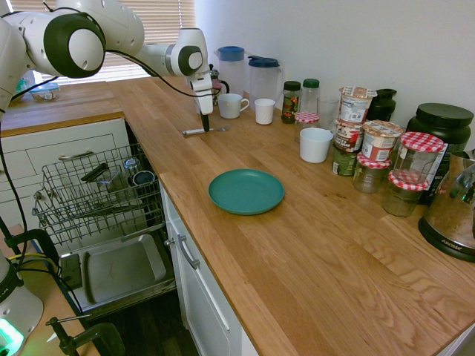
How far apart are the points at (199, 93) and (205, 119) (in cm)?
14.0
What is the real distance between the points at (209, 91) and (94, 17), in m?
0.421
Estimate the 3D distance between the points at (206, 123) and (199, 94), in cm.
15.6
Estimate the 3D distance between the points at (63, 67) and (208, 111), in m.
0.504
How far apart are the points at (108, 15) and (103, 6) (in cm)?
1.7
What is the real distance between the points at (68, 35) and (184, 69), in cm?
40.1
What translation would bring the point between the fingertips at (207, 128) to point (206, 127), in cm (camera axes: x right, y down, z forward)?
-0.1, -0.3, -1.7
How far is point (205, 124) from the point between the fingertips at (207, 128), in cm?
2.6
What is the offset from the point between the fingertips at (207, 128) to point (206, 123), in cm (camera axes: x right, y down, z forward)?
0.0, -1.5, -2.8
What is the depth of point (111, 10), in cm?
57.9
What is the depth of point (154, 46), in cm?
86.4
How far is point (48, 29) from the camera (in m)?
0.466
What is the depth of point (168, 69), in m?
0.856
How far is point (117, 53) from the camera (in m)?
0.666
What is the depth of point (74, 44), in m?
0.478
